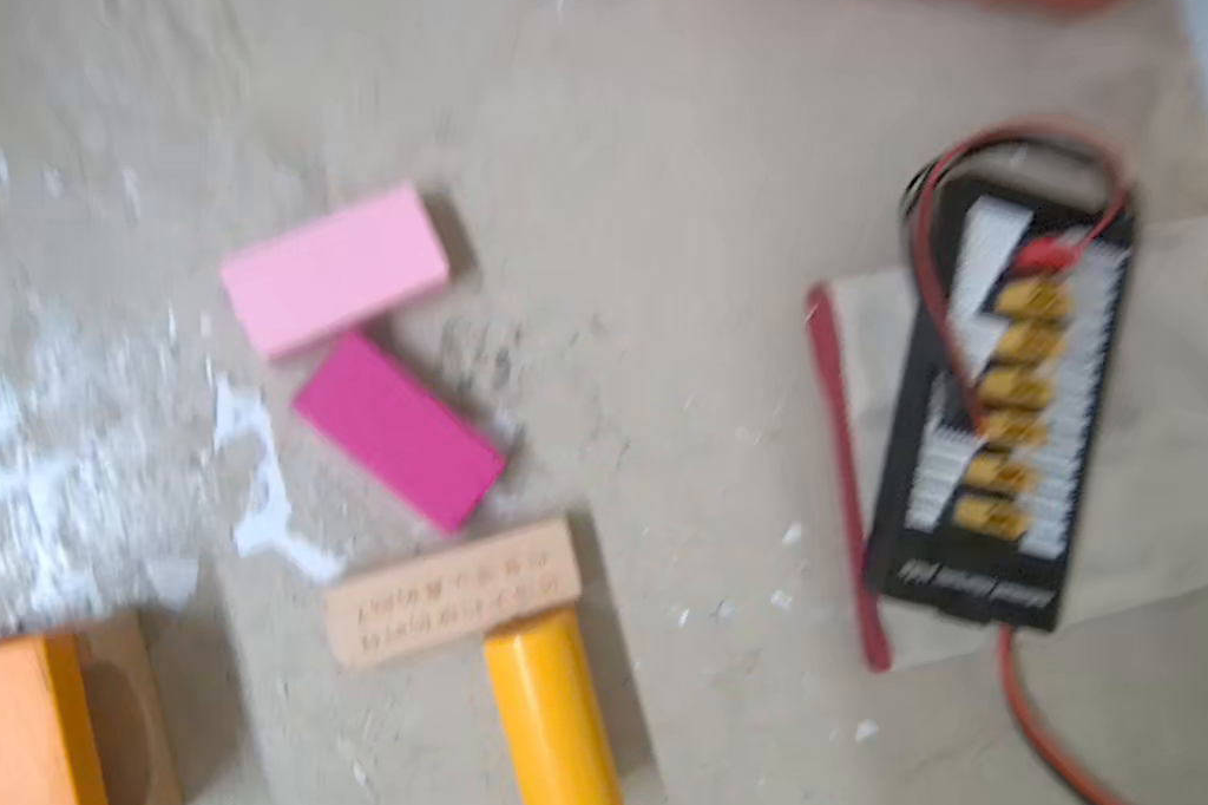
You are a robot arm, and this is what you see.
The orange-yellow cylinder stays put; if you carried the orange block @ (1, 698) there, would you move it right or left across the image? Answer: right
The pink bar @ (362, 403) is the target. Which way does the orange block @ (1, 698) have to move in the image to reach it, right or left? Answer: right
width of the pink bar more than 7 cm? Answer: No.
